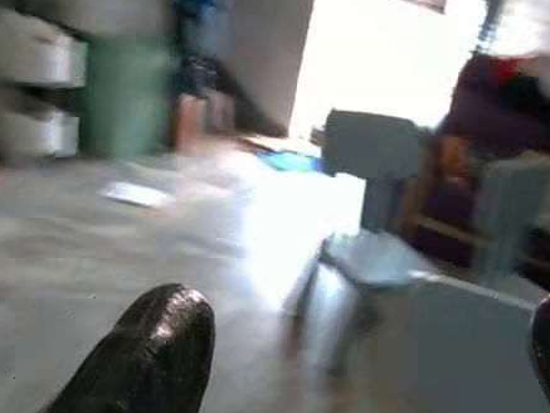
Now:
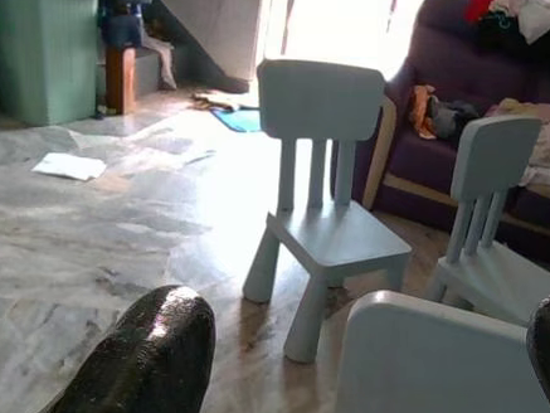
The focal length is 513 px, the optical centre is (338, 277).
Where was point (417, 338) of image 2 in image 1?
[451, 303]
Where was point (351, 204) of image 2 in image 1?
[386, 234]
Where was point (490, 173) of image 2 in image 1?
[511, 209]
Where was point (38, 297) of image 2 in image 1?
[109, 301]
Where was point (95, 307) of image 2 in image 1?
hidden
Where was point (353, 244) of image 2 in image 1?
[387, 267]
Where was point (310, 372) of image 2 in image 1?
[344, 379]
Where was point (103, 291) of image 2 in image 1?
hidden
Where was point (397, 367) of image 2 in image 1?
[435, 326]
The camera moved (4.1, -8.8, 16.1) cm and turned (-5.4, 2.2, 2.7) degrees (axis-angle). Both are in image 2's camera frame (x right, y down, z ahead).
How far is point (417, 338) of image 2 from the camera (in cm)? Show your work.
Same point in image 1: (451, 303)
Lens distortion: small
With the camera's turn undone = (451, 303) rotated by (5.4, -2.2, -2.7) degrees = (430, 250)
Parallax in y = 250 - 338 = -88 px
Pixels from centre = 250 - 277 = -27 px
Depth = (focal length × move down - pixels from centre × move ahead) / parallax = (513 × (-8.8) - (-27) × 16.1) / (-88) = (-4514.4 - (-434.7)) / (-88) = -4079.7 / (-88) = 46.4 cm
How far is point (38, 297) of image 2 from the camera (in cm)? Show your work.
Same point in image 1: (109, 301)
Lens distortion: small
With the camera's turn undone = (109, 301) rotated by (5.4, -2.2, -2.7) degrees = (85, 264)
Parallax in x = 85 - 38 = 47 px
Pixels from centre = 85 - 338 = -253 px
Depth = (focal length × move right - pixels from centre × move ahead) / parallax = (513 × 4.1 - (-253) × 16.1) / 47 = (2103.3 - (-4073.3)) / 47 = 6176.6 / 47 = 131.4 cm
